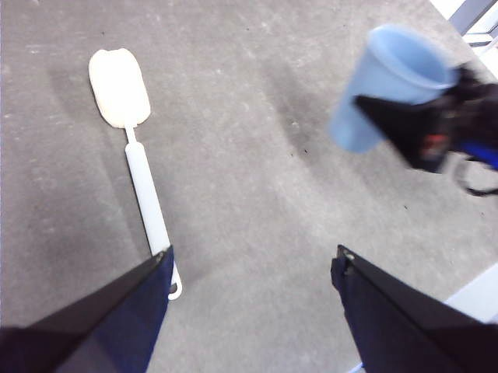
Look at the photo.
distance from camera to the brush at (143,195)? Reply in plain English. Answer: The camera is separated from the brush at (143,195) by 35.6 centimeters.
So is the brush at (143,195) left of the fingers, or right of them? Reply in plain English. Answer: To grasp the brush at (143,195), the jaws have to slide left.
